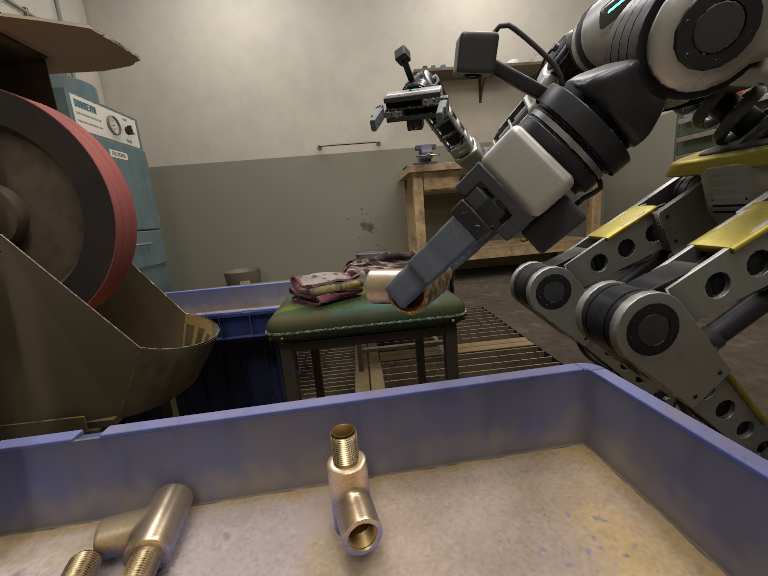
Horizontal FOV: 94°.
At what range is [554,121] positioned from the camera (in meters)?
0.21

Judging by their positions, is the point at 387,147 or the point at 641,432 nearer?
the point at 641,432

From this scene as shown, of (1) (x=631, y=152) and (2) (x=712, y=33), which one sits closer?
(2) (x=712, y=33)

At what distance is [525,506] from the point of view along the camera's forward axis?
0.983ft

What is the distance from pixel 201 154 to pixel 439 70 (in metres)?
2.04

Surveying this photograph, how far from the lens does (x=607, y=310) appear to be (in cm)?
48.3

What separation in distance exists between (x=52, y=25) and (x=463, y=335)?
1.50 meters

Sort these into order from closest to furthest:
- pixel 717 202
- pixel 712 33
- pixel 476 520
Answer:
1. pixel 712 33
2. pixel 476 520
3. pixel 717 202

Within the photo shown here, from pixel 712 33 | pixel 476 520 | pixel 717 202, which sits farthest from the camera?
pixel 717 202

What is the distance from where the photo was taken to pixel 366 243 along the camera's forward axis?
3.21 m

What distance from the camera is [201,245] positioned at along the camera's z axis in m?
3.11

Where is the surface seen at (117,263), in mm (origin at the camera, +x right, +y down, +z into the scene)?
(-407, -37, 545)

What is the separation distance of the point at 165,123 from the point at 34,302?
10.102ft

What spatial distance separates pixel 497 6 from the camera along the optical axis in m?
2.92

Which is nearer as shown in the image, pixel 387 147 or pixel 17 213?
pixel 17 213

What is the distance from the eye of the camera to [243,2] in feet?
9.11

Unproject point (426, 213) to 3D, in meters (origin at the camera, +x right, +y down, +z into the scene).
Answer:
(0.381, -0.668, 3.198)

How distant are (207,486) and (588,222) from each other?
309.0 centimetres

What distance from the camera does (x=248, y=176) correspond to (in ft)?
9.93

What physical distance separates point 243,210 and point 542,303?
2.91 metres

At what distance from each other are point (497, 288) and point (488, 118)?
1.61 meters

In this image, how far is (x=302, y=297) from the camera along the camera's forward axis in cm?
57.1

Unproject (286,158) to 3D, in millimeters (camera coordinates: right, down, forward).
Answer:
(-826, -1097, 3021)
